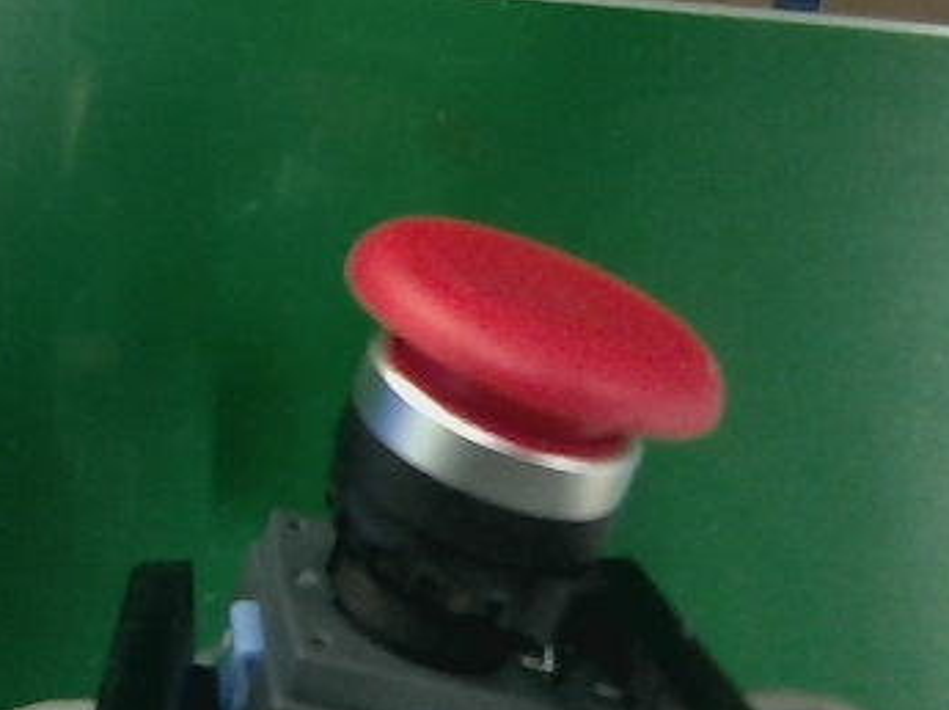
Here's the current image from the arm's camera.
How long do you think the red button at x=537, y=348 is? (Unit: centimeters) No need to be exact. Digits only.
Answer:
5
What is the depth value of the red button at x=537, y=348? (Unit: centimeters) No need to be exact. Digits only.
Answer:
14
